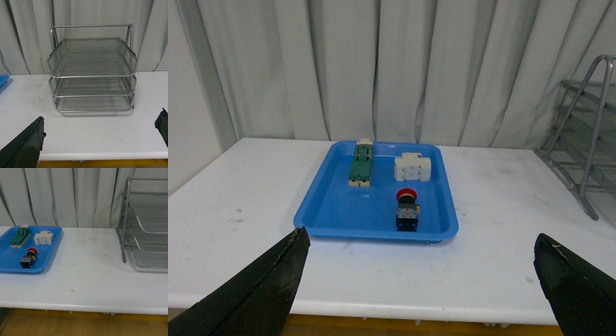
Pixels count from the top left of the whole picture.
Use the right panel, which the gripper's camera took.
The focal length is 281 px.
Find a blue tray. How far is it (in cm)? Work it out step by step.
Position in the image: (337, 210)
Opposite edges: (310, 188), (451, 195)
Apparent span = √((451 - 310)² + (195 - 188)²) = 141 px
Actual span ≈ 26.2 cm
Depth = focal length · actual span / apparent span = 281 · 26.2 / 141 = 52.2 cm
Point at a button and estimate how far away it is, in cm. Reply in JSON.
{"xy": [407, 209], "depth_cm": 47.4}
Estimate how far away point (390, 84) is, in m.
0.65
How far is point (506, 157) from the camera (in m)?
0.72
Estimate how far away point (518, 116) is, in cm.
68.5
